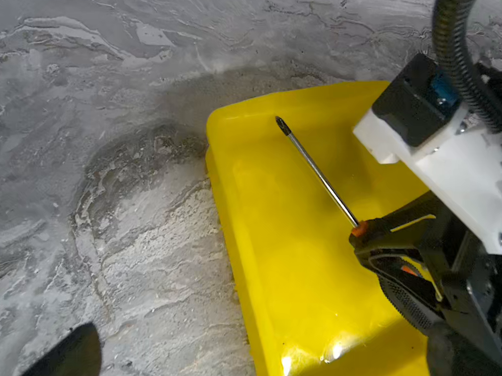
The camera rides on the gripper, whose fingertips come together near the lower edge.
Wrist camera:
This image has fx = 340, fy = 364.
Should the hand be moved left or right to match up with the screwdriver?
Right
Along the line the hand is pointing, how far ahead of the fingertips does the screwdriver lie?
18.7 cm
